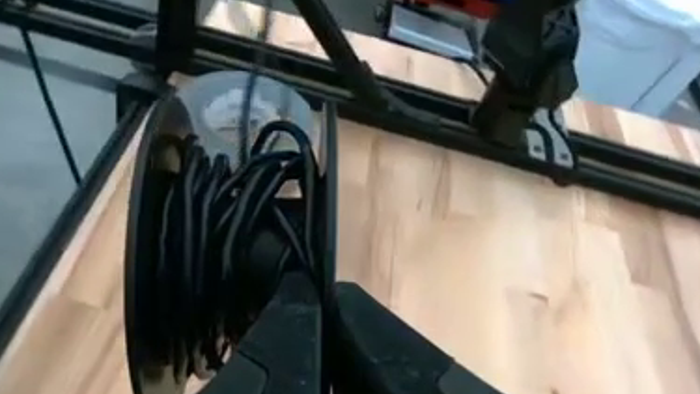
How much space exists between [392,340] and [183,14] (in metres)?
0.579

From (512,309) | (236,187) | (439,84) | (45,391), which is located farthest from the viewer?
(439,84)

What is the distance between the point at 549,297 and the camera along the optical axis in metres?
0.564

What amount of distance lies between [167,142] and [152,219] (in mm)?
17

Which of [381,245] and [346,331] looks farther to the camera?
[381,245]

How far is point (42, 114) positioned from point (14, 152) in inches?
6.43

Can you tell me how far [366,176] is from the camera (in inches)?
24.02

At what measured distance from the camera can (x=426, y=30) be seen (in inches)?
86.43

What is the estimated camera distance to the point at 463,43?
2.199 meters

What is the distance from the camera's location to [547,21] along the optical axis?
58.0 centimetres

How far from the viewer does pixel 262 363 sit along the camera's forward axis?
0.071 meters

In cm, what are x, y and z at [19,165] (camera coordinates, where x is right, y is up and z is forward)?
(-83.7, 8.1, 143.2)

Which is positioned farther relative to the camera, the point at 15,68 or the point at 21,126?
the point at 15,68

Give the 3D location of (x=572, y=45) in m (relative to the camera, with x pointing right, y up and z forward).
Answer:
(0.208, 0.144, 0.608)

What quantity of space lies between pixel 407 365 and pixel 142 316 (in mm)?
55

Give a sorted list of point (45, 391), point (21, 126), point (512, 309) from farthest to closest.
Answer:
point (21, 126)
point (512, 309)
point (45, 391)

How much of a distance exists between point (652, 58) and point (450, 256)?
1.406m

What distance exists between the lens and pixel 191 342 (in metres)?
0.114

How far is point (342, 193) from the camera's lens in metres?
0.583

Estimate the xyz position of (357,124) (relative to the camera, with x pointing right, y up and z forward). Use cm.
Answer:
(0.6, 7.9, 66.4)

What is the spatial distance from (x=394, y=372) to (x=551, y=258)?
22.08 inches

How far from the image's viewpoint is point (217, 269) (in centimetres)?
11.6

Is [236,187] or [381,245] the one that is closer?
[236,187]
